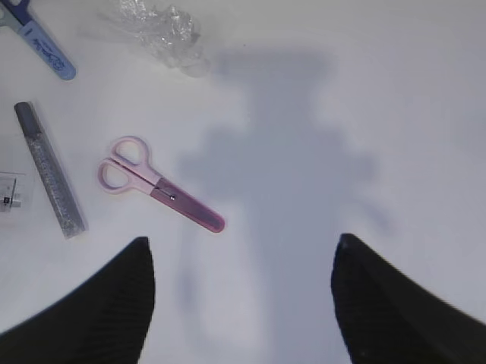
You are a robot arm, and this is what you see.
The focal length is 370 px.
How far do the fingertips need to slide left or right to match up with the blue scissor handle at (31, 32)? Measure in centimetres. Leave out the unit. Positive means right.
-18.9
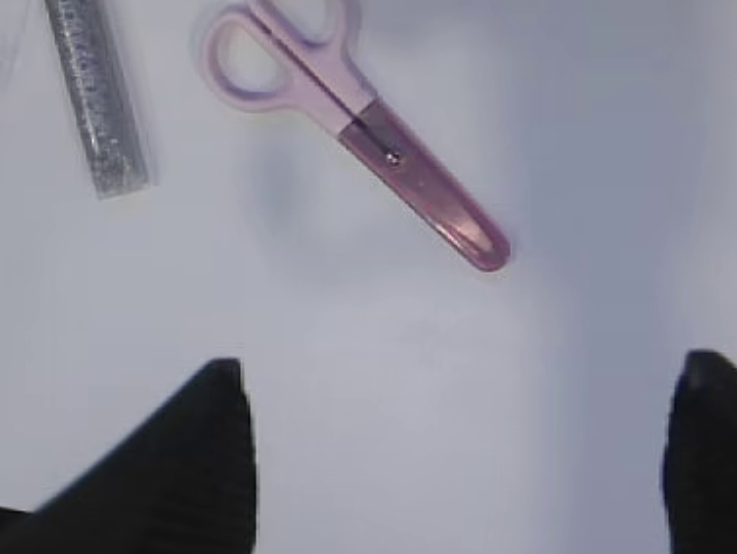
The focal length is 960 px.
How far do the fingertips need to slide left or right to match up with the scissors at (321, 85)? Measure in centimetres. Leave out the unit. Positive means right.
-4.1
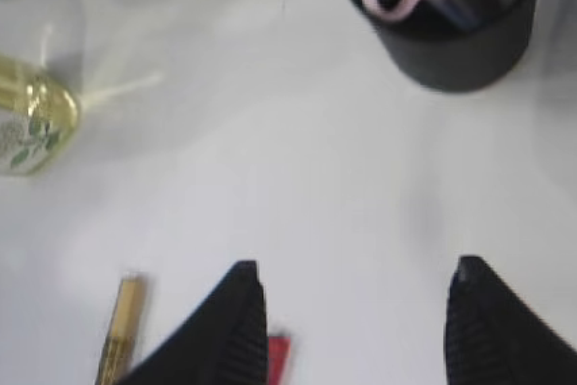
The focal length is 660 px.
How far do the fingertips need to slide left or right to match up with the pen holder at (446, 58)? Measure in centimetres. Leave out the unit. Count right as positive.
4.3
